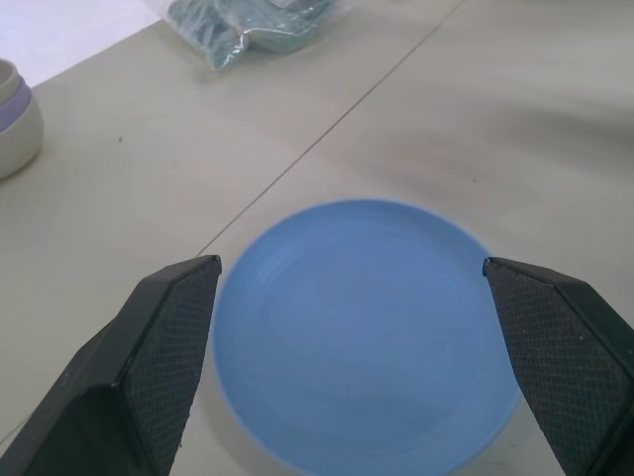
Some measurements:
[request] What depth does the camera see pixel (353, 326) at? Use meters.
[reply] 0.253 meters.
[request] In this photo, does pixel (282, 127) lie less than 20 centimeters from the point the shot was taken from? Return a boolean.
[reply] False
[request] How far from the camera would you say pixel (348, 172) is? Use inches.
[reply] It's 13.9 inches away.
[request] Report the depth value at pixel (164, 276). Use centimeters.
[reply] Looks like 8.1 centimeters.
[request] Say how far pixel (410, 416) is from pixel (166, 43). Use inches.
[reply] About 22.5 inches.
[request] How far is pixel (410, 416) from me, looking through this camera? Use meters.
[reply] It's about 0.212 meters away.
